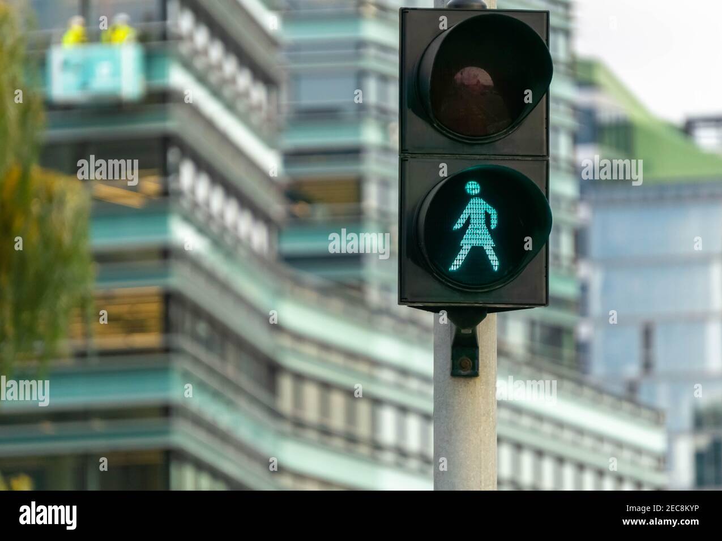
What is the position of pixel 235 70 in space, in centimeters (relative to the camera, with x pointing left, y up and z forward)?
(389, 619, 5359)

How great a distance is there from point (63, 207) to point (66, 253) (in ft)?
2.57

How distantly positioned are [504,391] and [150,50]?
65.5 feet

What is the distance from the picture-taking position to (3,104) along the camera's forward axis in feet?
62.1

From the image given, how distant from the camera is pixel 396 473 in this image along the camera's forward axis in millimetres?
56845

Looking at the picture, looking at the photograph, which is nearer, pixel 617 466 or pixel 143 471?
pixel 143 471

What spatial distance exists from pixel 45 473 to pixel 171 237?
736 centimetres

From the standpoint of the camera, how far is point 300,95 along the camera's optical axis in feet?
214

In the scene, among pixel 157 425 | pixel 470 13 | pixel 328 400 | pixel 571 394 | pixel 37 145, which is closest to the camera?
pixel 470 13

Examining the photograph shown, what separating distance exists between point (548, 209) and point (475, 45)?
64 centimetres

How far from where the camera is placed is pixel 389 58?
6681cm

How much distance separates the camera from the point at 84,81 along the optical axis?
160 feet

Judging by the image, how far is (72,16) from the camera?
162 ft

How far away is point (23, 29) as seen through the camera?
19.5 metres

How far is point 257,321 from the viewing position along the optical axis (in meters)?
52.0

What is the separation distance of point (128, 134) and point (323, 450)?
40.1ft

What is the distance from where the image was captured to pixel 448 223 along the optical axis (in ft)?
18.8

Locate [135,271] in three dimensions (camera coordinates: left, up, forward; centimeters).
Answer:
(630, -2, 4840)

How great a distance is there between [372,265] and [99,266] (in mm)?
16304

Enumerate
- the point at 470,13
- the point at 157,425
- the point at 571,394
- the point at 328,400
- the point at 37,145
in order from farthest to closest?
1. the point at 571,394
2. the point at 328,400
3. the point at 157,425
4. the point at 37,145
5. the point at 470,13

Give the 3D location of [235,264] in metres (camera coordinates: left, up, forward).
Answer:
(3.70, 0.17, 50.93)
